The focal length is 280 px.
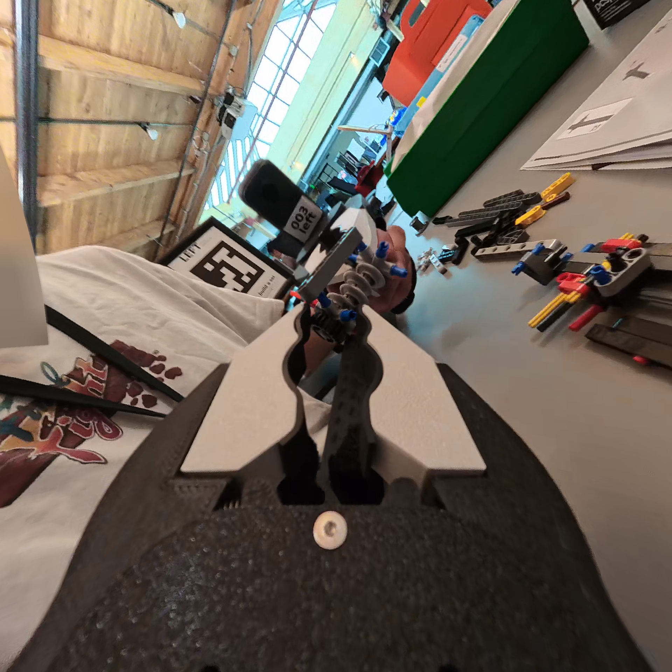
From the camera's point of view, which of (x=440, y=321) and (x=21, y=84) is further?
(x=21, y=84)

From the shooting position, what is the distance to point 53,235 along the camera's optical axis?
11.104 feet

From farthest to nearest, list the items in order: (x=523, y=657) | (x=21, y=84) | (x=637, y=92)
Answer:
(x=21, y=84)
(x=637, y=92)
(x=523, y=657)

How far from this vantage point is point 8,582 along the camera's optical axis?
0.508 ft

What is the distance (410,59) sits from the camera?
1055mm

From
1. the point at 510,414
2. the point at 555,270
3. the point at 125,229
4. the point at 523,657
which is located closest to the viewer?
the point at 523,657

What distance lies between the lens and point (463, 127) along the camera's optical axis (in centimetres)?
40.7

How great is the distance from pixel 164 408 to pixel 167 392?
0.016 m

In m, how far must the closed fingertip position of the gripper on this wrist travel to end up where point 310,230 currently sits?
0.181

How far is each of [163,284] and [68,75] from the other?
3.950m

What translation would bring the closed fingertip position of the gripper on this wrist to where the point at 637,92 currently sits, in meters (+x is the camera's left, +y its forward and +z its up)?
(-0.242, 0.073, 0.180)

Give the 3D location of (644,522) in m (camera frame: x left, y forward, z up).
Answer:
(-0.109, 0.100, -0.066)

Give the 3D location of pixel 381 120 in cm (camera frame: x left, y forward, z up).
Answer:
(-77.9, 484.5, 370.2)

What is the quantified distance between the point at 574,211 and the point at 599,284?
118 millimetres

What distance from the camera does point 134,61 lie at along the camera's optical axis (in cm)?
307.7

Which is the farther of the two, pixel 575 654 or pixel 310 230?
pixel 310 230

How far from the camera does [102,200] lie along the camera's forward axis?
147.26 inches

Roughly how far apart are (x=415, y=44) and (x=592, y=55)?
1005 mm

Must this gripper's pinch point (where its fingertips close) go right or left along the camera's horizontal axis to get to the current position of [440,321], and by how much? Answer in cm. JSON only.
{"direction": "right", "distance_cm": 10.6}

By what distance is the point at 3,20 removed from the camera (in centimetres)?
200.8

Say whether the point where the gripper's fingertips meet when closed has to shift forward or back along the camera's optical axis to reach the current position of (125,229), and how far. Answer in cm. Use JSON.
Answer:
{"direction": "forward", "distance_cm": 432.2}

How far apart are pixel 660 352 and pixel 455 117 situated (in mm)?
426

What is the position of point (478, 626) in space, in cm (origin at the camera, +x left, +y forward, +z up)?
(-2.0, 4.0, -4.1)

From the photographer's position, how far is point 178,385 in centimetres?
29.8

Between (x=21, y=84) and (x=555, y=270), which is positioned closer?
(x=555, y=270)

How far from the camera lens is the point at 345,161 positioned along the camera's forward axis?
351.8 centimetres

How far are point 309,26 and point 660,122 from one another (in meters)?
6.943
